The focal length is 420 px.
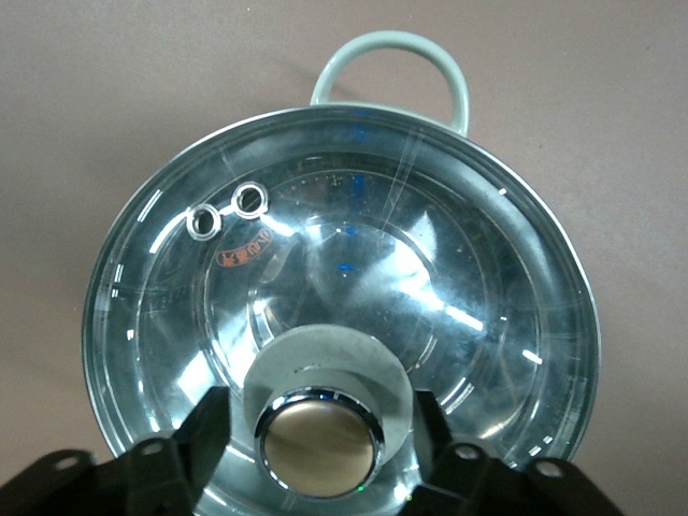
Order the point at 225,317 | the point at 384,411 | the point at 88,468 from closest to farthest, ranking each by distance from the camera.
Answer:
the point at 88,468 < the point at 384,411 < the point at 225,317

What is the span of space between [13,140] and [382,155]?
301mm

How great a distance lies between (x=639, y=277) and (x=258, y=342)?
28.3 centimetres

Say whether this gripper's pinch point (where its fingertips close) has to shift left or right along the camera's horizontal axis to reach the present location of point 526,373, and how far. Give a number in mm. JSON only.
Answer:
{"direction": "right", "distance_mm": 100}

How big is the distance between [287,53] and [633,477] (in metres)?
0.435

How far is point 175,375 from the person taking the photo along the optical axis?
0.734 ft

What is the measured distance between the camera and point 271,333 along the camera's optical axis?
23.9 cm

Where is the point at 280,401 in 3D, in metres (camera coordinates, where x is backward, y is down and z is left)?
(-0.137, 0.046, 0.022)

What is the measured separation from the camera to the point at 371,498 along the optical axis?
21.2 cm

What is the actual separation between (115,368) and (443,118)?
0.256 metres

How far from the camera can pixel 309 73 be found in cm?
29.4

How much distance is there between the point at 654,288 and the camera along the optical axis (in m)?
0.313

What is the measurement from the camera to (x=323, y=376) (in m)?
0.147

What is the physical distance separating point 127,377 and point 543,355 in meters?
0.206

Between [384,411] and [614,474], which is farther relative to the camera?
[614,474]

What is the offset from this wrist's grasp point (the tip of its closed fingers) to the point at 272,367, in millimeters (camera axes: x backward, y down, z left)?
(8, -23, 18)

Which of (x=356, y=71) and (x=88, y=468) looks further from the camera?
(x=356, y=71)

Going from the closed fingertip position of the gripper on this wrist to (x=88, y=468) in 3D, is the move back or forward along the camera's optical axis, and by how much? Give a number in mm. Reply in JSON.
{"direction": "back", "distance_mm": 62}

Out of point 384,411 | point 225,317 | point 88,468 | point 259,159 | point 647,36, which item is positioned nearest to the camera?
point 88,468

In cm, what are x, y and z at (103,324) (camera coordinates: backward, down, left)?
(-19.5, 2.9, 11.5)

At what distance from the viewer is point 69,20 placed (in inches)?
11.56

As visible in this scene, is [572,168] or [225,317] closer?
[225,317]

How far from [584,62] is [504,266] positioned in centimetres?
18.3

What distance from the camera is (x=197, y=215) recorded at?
0.193 m

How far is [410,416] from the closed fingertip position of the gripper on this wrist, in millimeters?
35

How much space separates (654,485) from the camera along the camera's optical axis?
0.346 meters

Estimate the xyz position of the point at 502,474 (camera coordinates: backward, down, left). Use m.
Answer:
(-0.109, 0.056, -0.041)
